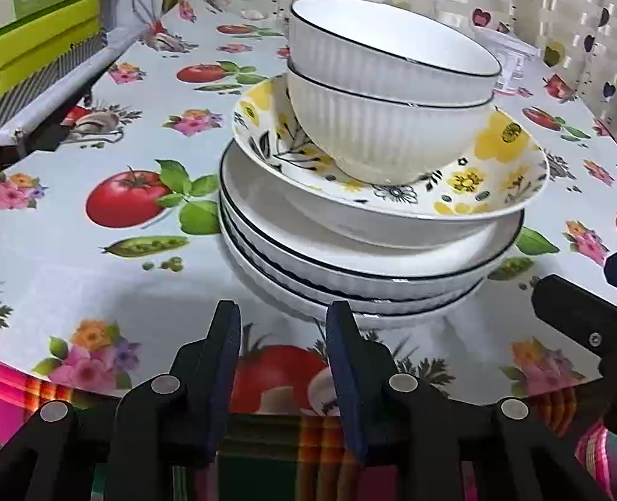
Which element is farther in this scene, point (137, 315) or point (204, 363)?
point (137, 315)

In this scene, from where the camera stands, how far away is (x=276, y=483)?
0.152 metres

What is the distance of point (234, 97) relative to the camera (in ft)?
1.235

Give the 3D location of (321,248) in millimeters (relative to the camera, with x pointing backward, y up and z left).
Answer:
(-166, 1, -6)

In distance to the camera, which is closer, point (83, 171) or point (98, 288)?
point (98, 288)

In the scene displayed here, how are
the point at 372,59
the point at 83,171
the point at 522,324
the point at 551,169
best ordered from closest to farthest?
the point at 372,59 → the point at 522,324 → the point at 83,171 → the point at 551,169

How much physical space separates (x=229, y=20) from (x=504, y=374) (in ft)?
2.434

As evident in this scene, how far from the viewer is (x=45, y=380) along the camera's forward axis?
0.148 m

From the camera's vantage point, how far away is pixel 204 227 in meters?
0.240

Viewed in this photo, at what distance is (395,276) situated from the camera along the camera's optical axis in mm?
143

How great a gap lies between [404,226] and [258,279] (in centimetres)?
7.9

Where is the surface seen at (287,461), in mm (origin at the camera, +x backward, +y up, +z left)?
(-155, -99, 8)

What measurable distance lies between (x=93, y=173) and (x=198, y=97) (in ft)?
0.528

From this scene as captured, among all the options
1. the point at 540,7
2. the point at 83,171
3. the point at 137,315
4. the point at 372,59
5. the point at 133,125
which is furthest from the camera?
the point at 540,7

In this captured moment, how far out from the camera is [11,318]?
16.3 centimetres

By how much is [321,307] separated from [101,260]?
0.461 ft

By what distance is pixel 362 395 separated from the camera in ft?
0.269

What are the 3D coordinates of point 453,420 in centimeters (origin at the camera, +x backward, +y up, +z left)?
(-6.9, -3.6, -3.1)

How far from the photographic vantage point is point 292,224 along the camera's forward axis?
173 millimetres

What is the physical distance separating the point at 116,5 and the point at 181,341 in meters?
0.793

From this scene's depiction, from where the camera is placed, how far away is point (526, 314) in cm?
21.3

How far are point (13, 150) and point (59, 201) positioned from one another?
19.8cm

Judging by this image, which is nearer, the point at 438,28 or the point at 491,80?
the point at 491,80
